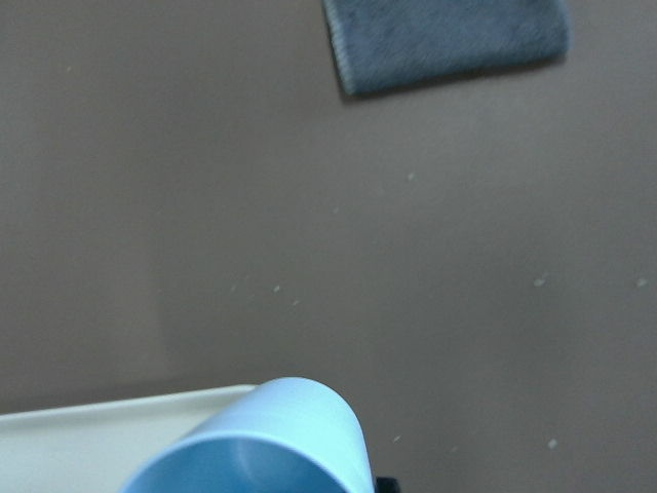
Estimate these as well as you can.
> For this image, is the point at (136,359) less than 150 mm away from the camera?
no
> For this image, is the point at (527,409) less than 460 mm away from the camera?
yes
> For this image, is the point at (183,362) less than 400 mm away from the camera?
yes
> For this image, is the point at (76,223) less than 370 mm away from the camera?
yes
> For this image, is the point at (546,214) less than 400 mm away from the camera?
yes
